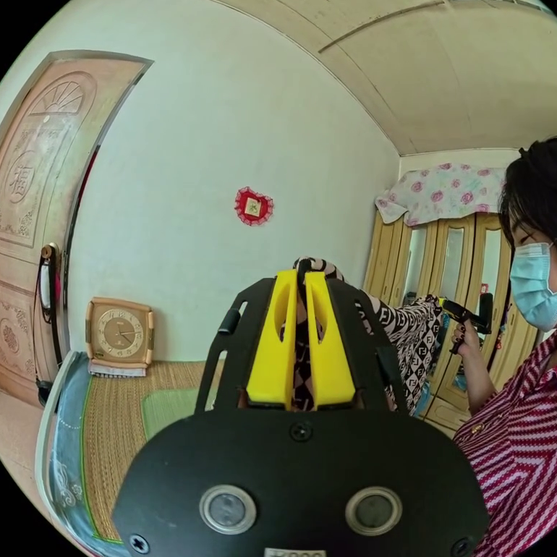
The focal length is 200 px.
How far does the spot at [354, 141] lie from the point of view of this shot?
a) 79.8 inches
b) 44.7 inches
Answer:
a
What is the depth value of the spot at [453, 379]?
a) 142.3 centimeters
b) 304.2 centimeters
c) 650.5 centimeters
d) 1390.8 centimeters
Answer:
a
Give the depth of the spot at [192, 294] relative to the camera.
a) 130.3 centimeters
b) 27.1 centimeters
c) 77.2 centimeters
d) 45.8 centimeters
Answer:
a
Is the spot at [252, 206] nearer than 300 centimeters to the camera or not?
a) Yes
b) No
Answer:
a
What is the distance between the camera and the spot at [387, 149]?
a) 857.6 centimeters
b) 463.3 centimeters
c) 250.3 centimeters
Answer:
c
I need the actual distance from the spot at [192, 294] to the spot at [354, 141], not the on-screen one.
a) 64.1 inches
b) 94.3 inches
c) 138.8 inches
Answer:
b
